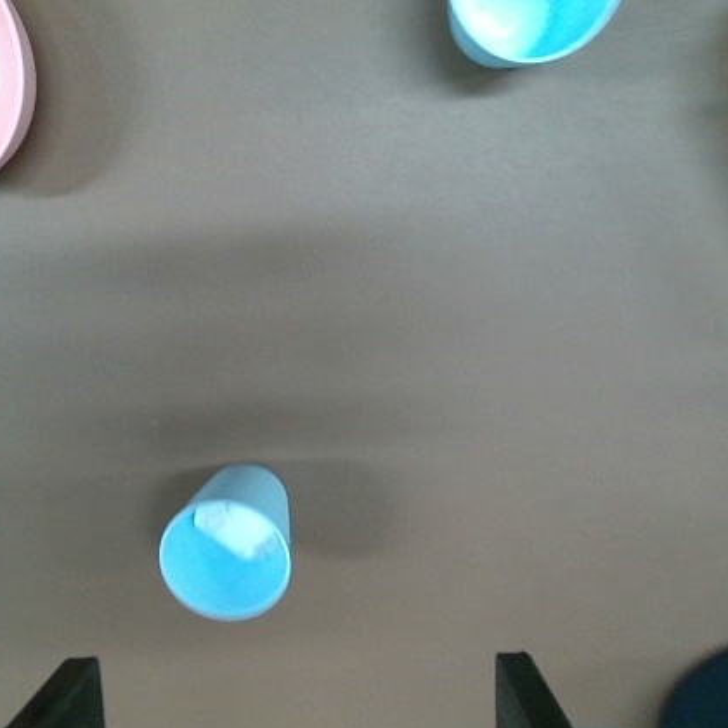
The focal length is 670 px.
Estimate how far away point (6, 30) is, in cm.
35.2
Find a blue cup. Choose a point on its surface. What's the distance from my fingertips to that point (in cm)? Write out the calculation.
Where the fingertips would meet: pixel (301, 663), depth ≈ 16.4 cm
Blue cup: pixel (227, 545), depth ≈ 44.8 cm
Forward = object depth - fingertip depth = 44.8 - 16.4 = 28.4 cm
Right of the fingertips ≈ -6.8 cm
Down from the fingertips ≈ 2.5 cm
Total distance = √(forward² + right² + down²) = √(28.4² + (-6.8)² + 2.5²) = 29.3 cm
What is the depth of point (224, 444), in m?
0.451
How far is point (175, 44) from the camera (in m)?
0.370
